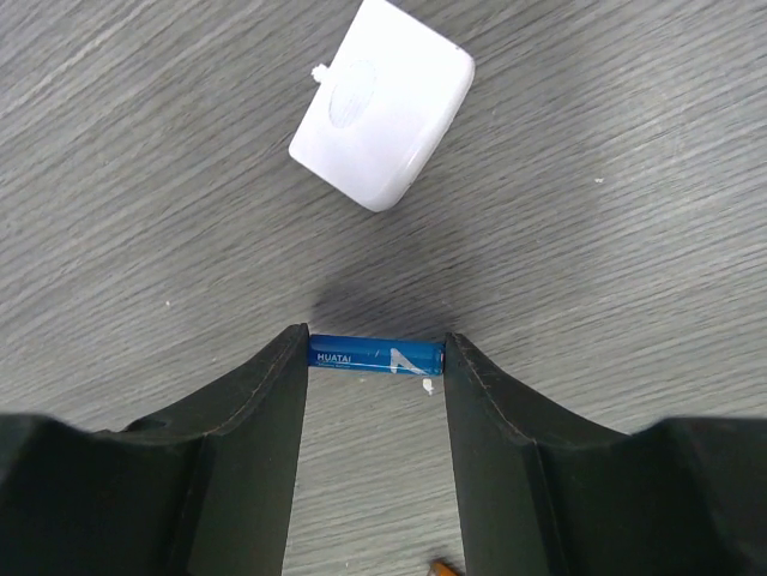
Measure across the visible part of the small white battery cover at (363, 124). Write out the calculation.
True size ≈ 4.8 cm
Edge pixels: (327, 180), (428, 28)
Size in the image = √((428 − 327)² + (180 − 28)²) = 182 px
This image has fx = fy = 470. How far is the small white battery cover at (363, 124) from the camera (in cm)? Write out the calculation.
Depth = focal length × true size ÷ size in the image = 470 × 4.8 ÷ 182 = 12.4 cm
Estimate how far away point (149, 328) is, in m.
0.17
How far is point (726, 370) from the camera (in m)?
0.14
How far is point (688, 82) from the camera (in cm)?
11.7
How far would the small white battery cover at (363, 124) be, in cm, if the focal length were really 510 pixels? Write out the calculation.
Depth = focal length × true size ÷ size in the image = 510 × 4.8 ÷ 182 = 13.5 cm
